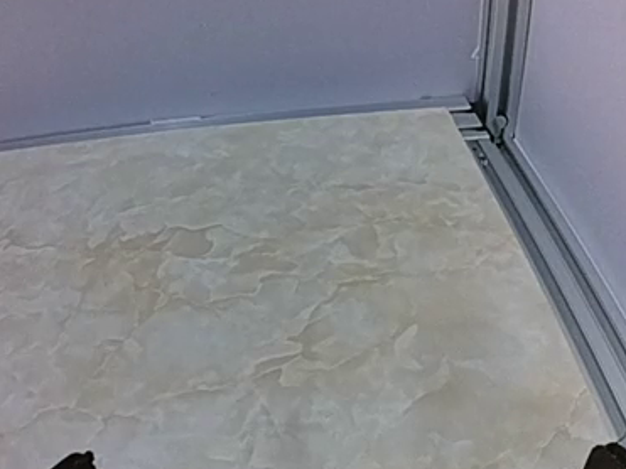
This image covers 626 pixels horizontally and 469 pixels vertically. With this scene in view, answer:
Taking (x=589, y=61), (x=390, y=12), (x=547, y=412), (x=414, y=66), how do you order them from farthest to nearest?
(x=414, y=66)
(x=390, y=12)
(x=589, y=61)
(x=547, y=412)

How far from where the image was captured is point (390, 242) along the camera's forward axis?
31.6 centimetres

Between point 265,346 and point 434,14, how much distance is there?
0.992 feet

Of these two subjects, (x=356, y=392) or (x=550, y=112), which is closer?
(x=356, y=392)

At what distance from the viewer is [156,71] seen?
17.25 inches

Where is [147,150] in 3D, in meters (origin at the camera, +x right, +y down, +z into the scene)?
(-0.120, -0.059, 0.403)

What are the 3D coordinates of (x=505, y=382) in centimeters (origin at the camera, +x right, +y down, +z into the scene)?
(8.4, 6.6, 24.0)

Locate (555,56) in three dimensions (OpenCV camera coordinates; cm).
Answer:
(17.0, -12.3, 36.5)

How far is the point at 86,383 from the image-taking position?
0.25 meters

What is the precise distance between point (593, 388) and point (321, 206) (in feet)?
0.61

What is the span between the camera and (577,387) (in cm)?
23.2

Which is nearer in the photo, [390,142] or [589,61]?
[589,61]

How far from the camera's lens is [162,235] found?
331 millimetres

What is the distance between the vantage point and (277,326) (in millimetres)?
274

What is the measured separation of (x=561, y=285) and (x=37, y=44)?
0.41 m

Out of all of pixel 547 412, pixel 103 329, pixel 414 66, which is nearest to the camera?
pixel 547 412

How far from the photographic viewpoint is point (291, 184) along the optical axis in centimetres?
36.3

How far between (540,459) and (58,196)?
1.080 ft

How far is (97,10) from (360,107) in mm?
227

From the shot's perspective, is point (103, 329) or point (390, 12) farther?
point (390, 12)

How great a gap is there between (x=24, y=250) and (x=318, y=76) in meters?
0.26

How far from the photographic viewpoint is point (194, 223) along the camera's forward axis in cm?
33.8

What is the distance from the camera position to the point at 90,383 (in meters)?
0.25
